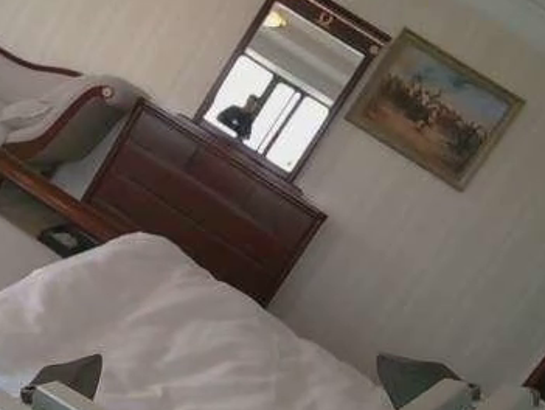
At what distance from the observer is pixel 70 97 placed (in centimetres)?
287.8

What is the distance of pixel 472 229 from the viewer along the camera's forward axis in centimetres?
363.0

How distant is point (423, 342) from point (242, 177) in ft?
4.904

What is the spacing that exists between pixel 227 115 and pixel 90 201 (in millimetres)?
941

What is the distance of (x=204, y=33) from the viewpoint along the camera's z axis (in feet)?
11.619

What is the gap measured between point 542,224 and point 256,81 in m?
1.807

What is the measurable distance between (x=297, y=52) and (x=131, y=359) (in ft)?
9.309

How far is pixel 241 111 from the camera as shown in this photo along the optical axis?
356.3 centimetres

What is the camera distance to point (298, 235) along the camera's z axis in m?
3.169

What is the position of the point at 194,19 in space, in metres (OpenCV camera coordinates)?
(-0.452, -1.066, 3.536)

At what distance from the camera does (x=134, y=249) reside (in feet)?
4.713

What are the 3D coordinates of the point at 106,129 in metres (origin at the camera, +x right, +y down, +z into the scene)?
(-0.924, -0.418, 3.342)

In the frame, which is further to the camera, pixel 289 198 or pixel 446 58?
pixel 446 58

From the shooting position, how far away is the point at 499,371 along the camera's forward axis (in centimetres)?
367.9

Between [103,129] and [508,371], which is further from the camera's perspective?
[508,371]

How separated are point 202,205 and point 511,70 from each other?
1878 mm

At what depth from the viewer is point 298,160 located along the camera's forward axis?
358.1 cm

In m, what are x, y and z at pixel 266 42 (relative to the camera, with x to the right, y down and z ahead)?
(-0.043, -0.919, 3.528)

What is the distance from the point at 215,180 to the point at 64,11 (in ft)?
4.669

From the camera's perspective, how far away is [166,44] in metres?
3.546
